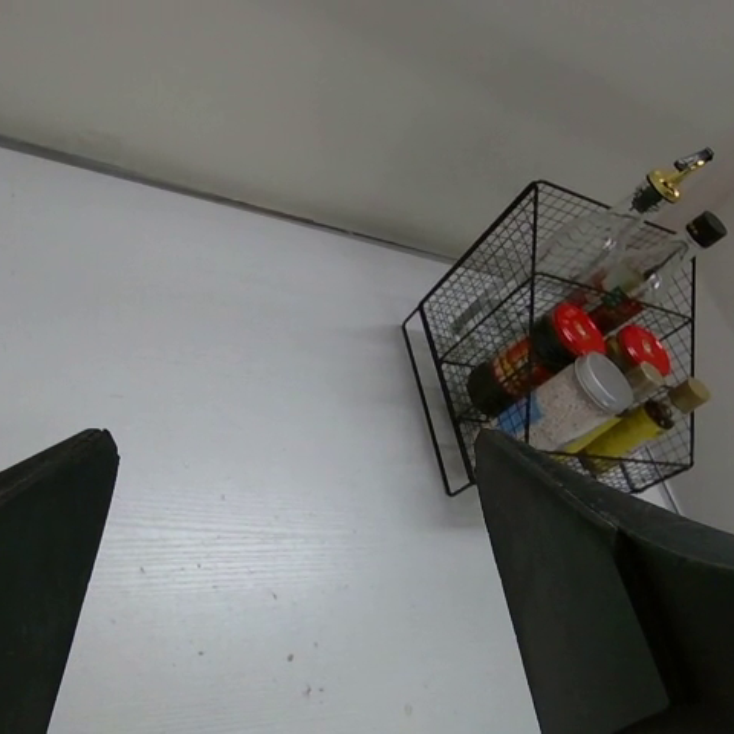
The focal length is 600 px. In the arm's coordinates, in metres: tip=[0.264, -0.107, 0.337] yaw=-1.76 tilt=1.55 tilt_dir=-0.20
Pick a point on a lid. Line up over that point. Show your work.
Lid: pixel (600, 378)
Spot straight below the gripper: (86, 679)
Gap right in the picture ≈ 0.346 m
Gap up in the picture ≈ 0.230 m
Picture right, in the arm's axes = (cos(yaw), sin(yaw)) = (cos(-1.76), sin(-1.76)) = (-0.188, -0.982)
Picture up, in the arm's axes = (-sin(yaw), cos(yaw)) = (0.982, -0.188)
Move = gap right · picture right + gap up · picture up = 0.346 · (-0.188, -0.982) + 0.230 · (0.982, -0.188) = (0.161, -0.383) m
New position = tip + move = (0.264, -0.107) + (0.161, -0.383) = (0.425, -0.490) m
Distance to move = √(0.161² + (-0.383)²) = 0.415 m
Lined up before moving (within 0.02 m)? 0.415 ≥ 0.02, so no
